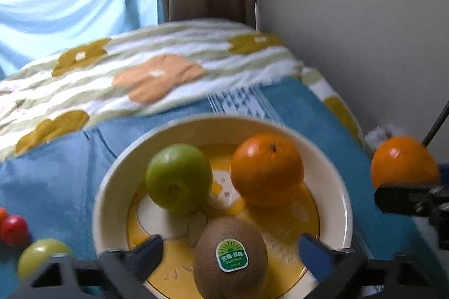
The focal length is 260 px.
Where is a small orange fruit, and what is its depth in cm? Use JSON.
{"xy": [267, 169], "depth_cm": 18.5}
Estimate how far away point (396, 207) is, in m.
0.129
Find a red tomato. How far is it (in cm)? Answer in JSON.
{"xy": [15, 232], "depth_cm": 17.3}
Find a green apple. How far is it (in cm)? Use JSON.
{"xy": [179, 173], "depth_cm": 18.1}
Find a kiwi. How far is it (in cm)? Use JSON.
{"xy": [231, 259], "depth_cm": 13.4}
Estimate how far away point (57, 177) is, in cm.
23.8
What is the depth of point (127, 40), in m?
0.896
